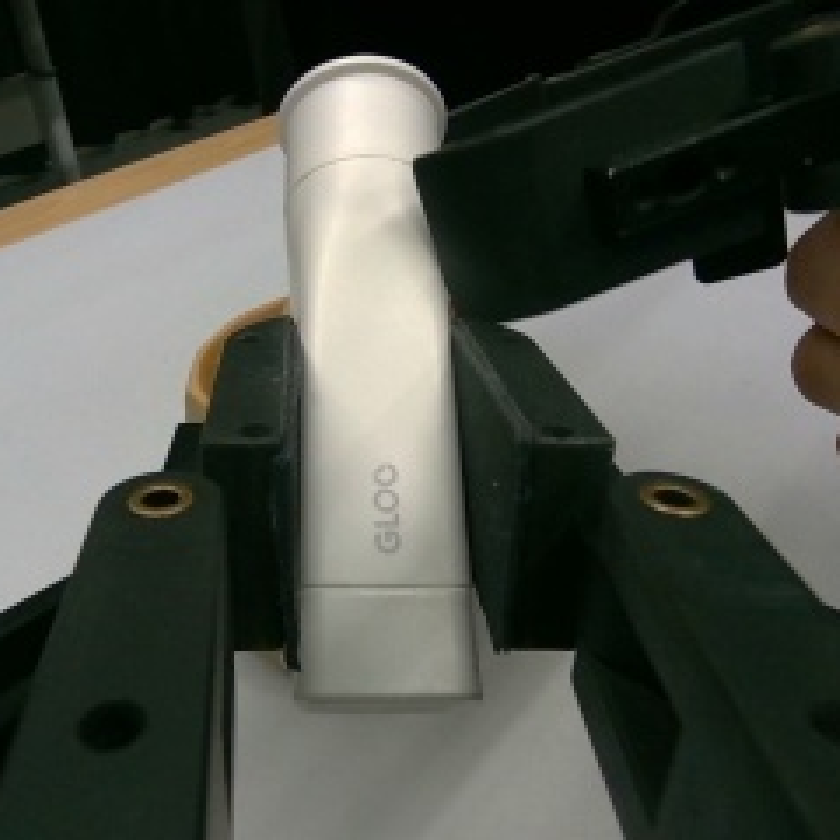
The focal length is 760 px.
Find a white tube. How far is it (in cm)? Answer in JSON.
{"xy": [386, 656], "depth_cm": 8.6}
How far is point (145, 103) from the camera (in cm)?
232.9
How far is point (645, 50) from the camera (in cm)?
14.7
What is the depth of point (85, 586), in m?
0.062
